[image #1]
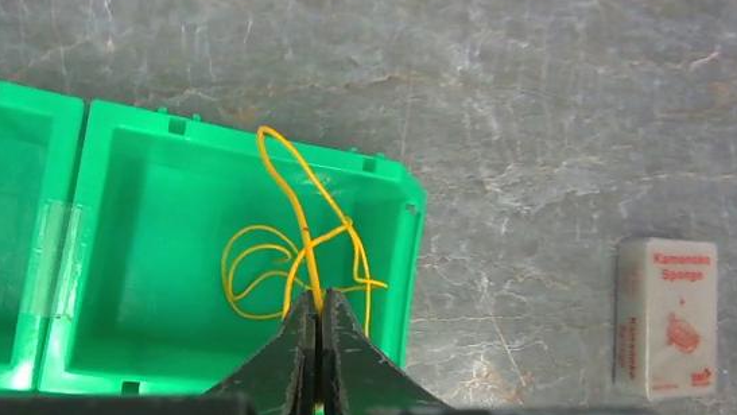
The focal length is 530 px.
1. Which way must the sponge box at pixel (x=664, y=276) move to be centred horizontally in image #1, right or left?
Left
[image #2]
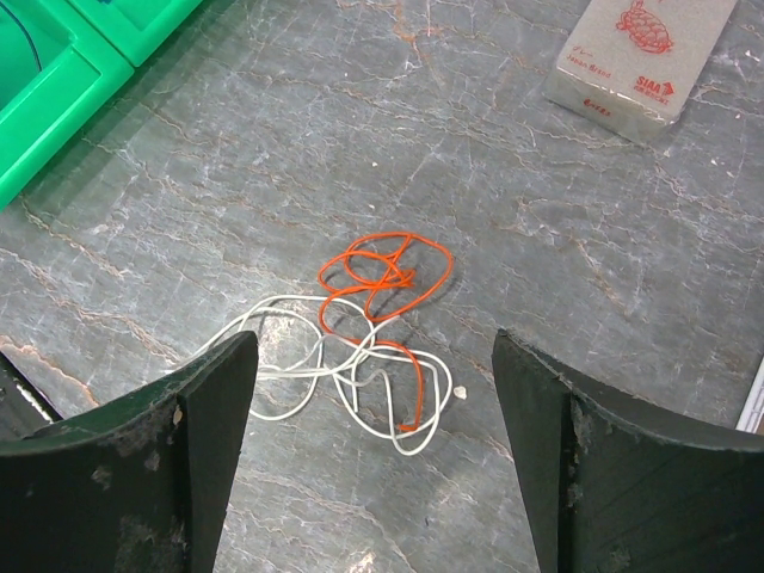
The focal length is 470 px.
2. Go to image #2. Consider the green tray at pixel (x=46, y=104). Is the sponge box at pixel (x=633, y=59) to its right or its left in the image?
Right
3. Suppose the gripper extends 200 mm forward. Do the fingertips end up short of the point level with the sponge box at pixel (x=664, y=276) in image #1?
No
